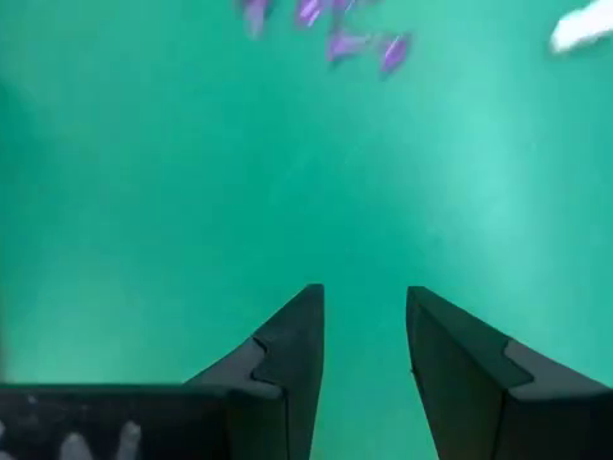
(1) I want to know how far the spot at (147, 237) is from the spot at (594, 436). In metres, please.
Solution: About 0.257 m.
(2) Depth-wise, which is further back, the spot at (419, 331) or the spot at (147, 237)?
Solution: The spot at (147, 237).
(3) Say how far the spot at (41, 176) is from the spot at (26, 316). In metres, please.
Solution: About 0.092 m.
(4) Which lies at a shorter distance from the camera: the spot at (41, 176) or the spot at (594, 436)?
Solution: The spot at (594, 436).
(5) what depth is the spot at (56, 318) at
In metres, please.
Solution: About 0.276 m.
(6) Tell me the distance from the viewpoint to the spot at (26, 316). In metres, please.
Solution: About 0.279 m.
